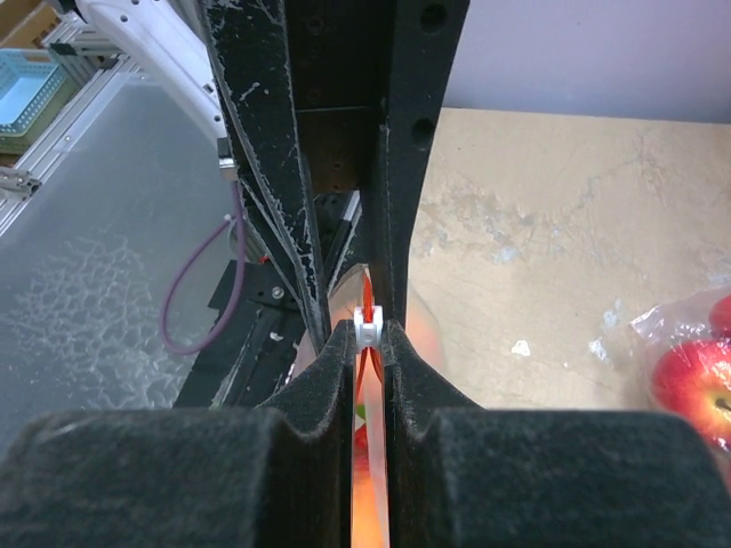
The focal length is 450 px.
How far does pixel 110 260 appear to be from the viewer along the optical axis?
1.879 feet

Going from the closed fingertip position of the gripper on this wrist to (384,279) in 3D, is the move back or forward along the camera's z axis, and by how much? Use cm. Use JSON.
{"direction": "forward", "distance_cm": 2.1}

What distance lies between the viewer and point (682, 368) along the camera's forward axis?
33.2cm

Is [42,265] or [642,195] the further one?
[42,265]

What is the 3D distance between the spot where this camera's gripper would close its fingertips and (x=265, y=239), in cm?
6.7

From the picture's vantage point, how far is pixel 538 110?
62.4cm

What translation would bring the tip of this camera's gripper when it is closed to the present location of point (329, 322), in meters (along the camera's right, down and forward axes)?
(-0.014, -0.001, 0.011)

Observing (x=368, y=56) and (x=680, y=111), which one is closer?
(x=368, y=56)

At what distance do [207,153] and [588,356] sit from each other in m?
0.564

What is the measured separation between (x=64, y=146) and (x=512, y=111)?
704 mm

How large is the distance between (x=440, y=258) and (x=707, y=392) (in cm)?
26.7

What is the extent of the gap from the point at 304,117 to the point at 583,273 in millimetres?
390

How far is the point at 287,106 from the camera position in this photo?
0.129m

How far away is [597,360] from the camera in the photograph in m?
0.414

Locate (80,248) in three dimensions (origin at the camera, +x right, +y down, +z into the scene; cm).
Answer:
(-39.2, -4.3, 59.4)

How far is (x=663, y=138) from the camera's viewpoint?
535 mm

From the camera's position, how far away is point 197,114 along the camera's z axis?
40.6cm

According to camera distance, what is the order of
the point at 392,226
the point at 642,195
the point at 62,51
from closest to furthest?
the point at 392,226, the point at 642,195, the point at 62,51

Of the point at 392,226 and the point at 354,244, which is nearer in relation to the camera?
the point at 392,226

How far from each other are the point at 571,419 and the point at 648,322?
389 mm

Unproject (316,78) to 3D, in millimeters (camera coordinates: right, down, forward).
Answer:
(-18, -66, 145)

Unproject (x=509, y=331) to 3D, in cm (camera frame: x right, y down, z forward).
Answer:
(13.5, 5.1, 44.2)

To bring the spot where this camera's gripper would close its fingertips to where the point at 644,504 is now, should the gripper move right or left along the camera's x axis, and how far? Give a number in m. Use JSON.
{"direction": "right", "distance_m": 0.019}

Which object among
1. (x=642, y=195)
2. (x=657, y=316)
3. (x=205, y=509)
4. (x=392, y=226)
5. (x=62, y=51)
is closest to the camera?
(x=205, y=509)

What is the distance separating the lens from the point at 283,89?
0.413 ft

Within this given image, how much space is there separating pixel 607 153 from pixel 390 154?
19.45 inches

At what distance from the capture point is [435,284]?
48.4cm
